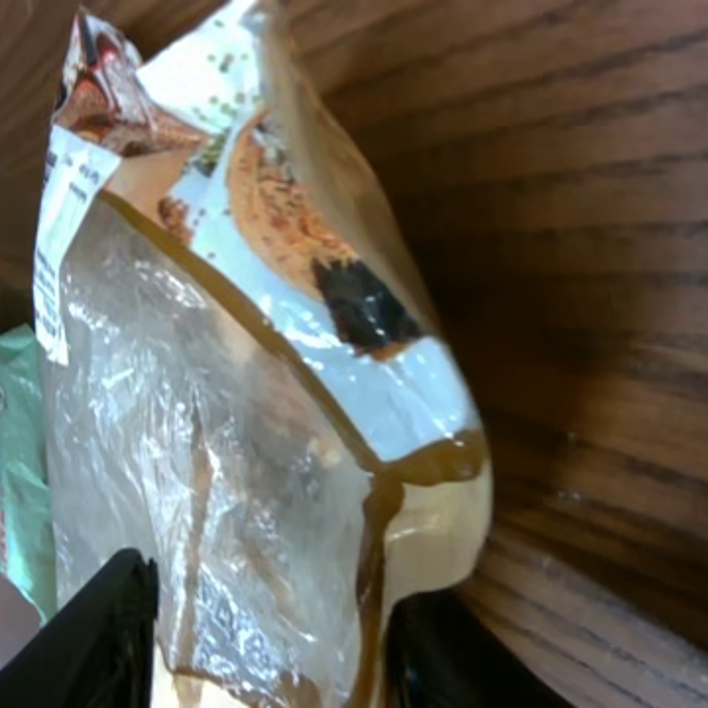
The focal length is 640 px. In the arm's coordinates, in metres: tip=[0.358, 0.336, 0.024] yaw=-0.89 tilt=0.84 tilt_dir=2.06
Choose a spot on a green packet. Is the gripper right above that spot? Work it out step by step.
Green packet: pixel (0, 490)
Going straight down, the gripper lands at: (284, 585)
Offset right in the picture ≈ -0.179 m
Offset up in the picture ≈ -0.062 m (as if seen from straight overhead; perspective puts the point's pixel above the landing spot)
Picture right, in the arm's axes = (cos(yaw), sin(yaw)) = (cos(-0.89), sin(-0.89)) = (0.629, -0.777)
Picture up, in the arm's axes = (-sin(yaw), cos(yaw)) = (0.777, 0.629)
Move = offset right × picture right + offset up × picture up = -0.179 × (0.629, -0.777) + (-0.062) × (0.777, 0.629) = (-0.161, 0.100) m
Goal = tip + move = (0.358, 0.336) + (-0.161, 0.100) = (0.197, 0.436) m
Distance to move = √((-0.161)² + 0.100²) = 0.190 m
Lined up (within 0.02 m)? 0.190 ≥ 0.02, so no
